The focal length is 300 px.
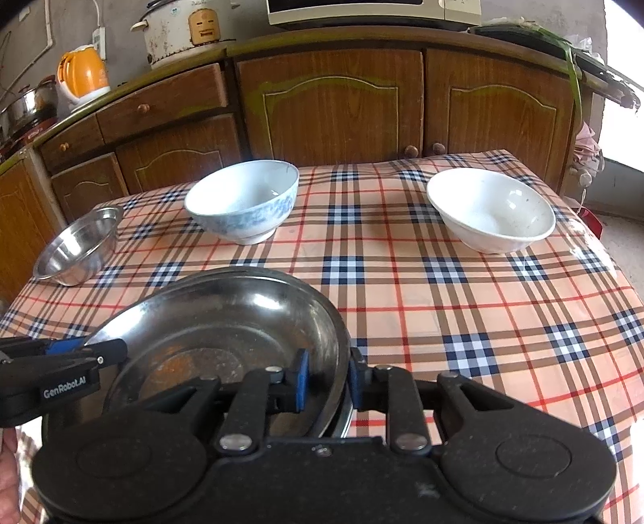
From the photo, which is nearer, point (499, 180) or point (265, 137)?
point (499, 180)

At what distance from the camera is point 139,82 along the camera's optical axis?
48.2 centimetres

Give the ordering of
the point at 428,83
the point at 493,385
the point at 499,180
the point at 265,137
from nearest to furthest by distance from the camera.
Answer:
the point at 493,385
the point at 499,180
the point at 428,83
the point at 265,137

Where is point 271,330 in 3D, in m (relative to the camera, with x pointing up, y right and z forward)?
(-0.032, -0.035, 0.198)

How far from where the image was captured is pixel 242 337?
0.656 ft

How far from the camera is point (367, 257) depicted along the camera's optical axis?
0.301 metres

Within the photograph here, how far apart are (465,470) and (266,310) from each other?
0.568 ft

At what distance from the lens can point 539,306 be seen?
22.8cm

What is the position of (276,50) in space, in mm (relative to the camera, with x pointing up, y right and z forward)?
(449, -90, 449)

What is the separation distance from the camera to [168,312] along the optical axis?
0.209 metres

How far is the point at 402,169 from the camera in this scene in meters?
0.438

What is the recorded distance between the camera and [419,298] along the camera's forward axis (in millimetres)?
255

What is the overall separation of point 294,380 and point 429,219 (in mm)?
300

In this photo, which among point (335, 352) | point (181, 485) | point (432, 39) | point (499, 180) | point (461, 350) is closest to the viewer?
point (181, 485)

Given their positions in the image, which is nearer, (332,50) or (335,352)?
(335,352)

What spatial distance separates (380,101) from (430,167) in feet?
0.624

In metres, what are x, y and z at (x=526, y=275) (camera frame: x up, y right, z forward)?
(0.009, 0.211, 0.261)

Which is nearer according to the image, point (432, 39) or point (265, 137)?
point (432, 39)

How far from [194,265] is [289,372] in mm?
256

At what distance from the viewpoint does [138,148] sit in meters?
0.606

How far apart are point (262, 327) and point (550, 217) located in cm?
31.0

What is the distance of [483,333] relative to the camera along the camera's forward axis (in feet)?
0.718

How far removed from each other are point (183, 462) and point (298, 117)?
24.54 inches
